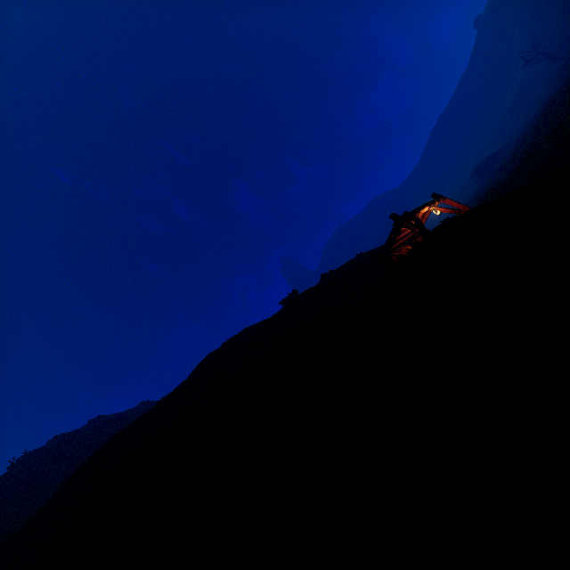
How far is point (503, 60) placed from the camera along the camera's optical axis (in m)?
67.9

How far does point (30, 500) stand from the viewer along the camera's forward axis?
21.1 metres

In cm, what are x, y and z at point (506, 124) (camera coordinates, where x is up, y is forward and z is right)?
(3256, 5772, 4482)

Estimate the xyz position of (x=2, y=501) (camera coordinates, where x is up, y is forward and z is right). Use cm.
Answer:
(-1640, 2155, -2138)

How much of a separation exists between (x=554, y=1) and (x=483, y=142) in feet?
85.4

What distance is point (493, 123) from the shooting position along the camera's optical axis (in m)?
66.7

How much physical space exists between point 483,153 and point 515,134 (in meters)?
19.9

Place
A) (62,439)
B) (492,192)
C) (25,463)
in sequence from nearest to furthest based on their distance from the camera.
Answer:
(492,192), (25,463), (62,439)

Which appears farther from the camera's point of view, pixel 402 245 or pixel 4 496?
pixel 4 496

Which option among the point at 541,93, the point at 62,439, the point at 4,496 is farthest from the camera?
the point at 541,93

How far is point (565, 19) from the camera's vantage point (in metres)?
44.1

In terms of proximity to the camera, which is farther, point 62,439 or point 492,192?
point 62,439

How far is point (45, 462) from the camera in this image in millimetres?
24828

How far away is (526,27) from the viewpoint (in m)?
55.0

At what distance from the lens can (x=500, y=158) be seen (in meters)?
44.7

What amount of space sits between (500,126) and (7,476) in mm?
92553

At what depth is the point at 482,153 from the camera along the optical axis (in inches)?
2589

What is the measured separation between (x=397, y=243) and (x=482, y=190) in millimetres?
35182

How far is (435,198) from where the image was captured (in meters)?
14.1

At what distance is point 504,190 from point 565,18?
5315cm

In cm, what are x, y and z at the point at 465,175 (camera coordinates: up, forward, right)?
(2690, 6969, 4410)

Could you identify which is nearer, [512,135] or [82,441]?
[82,441]

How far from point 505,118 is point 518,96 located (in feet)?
13.8
